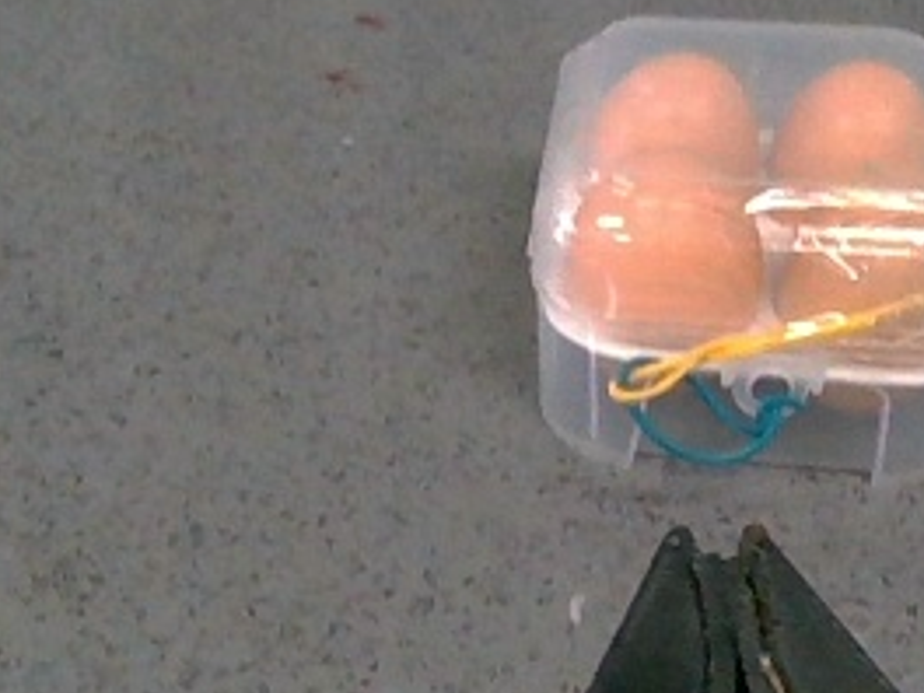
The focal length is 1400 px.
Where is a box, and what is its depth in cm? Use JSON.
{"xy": [768, 211], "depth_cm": 29.3}
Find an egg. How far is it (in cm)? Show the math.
Position in the image: (684, 106)
Endpoints: (599, 108), (756, 119)
Apparent size = √((756 - 599)² + (119 - 108)²) = 157 px
Real size ≈ 3.7 cm
Distance from the camera = focal length × real size / apparent size = 1400 × 3.7 / 157 = 33.0 cm
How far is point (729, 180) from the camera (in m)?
0.30
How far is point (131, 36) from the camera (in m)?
0.47
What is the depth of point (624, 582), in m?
0.28
